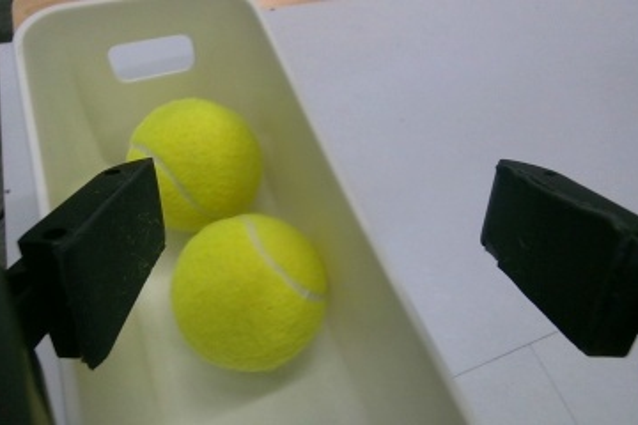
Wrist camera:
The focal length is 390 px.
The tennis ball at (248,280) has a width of 0.064 m.
